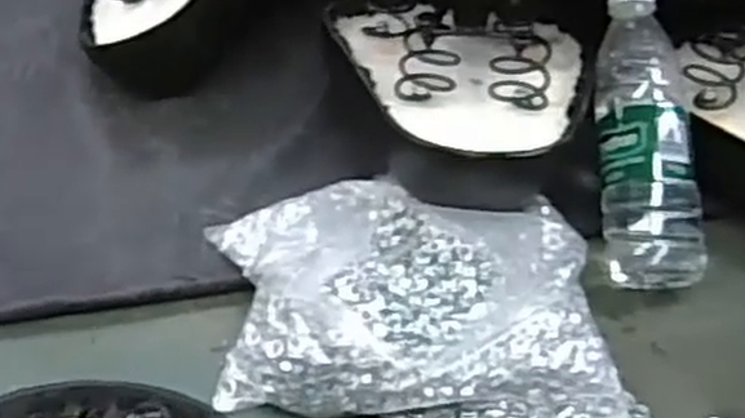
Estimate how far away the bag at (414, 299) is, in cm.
63.5
